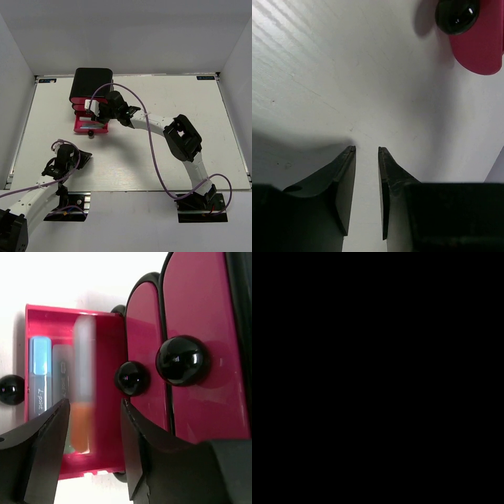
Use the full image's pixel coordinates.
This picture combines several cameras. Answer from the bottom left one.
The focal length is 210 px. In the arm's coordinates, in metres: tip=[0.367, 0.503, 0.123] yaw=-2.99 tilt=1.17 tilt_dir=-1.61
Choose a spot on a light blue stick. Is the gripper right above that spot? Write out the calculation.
Light blue stick: pixel (40, 378)
Spot straight below the gripper: (62, 414)
Gap right in the image ≈ -0.031 m
Gap up in the image ≈ 0.033 m
Image right, in the arm's axes = (cos(yaw), sin(yaw)) = (cos(-2.99), sin(-2.99)) = (-0.989, -0.151)
Image up, in the arm's axes = (-sin(yaw), cos(yaw)) = (0.151, -0.989)
Move = gap right × image right + gap up × image up = -0.031 × (-0.989, -0.151) + 0.033 × (0.151, -0.989) = (0.036, -0.028) m
Target = tip + move = (0.367, 0.503) + (0.036, -0.028) = (0.403, 0.475) m
Length of the move = √(0.036² + (-0.028)²) = 0.046 m
Lined up (within 0.02 m)? 0.046 ≥ 0.02, so no
